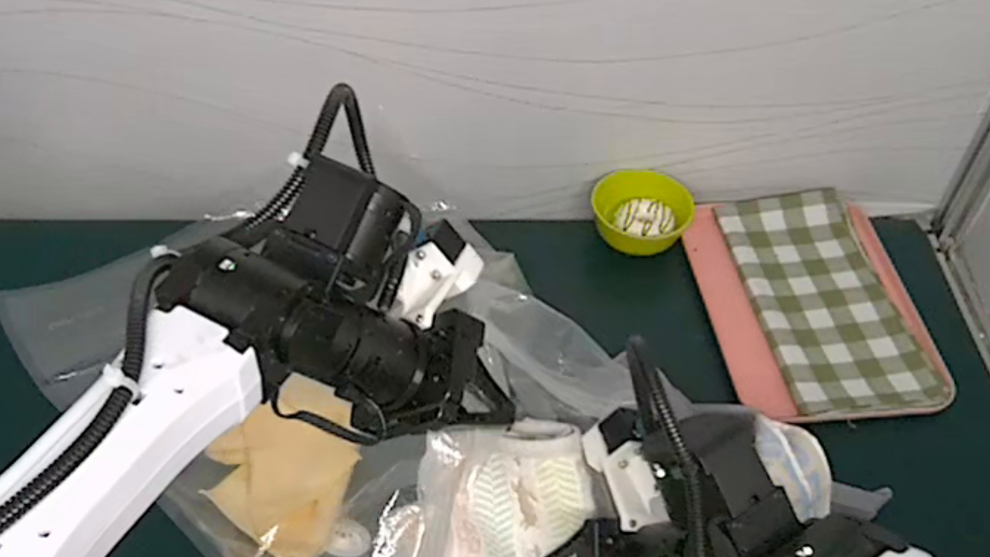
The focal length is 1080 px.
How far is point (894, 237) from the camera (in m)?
1.246
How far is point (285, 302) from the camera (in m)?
0.563
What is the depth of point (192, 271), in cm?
58.1
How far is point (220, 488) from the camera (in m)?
0.964
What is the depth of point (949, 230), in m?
1.262
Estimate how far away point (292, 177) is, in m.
0.641
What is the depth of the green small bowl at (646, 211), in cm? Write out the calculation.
Opposite edges: (591, 211), (700, 211)
Actual size ≈ 12.0 cm
Size in pixels = 700 - 591 = 109 px
Depth = focal length · actual size / size in pixels = 1080 · 12.0 / 109 = 118.9 cm
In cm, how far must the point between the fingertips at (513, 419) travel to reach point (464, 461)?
6.0
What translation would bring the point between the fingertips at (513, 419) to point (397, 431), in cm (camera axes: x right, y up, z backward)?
-8.2, -0.4, 4.2
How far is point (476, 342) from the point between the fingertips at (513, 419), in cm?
9.6
